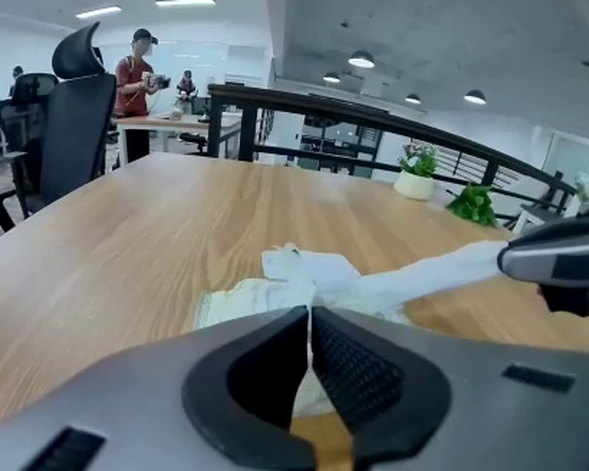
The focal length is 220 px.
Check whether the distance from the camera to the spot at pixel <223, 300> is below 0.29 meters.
yes

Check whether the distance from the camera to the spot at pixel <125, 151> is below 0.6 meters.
no

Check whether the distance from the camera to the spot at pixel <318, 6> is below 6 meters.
yes

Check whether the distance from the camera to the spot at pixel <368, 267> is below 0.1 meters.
no

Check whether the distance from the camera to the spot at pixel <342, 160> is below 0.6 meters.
no

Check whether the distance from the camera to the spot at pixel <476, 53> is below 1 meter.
no

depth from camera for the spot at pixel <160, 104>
3.52 meters

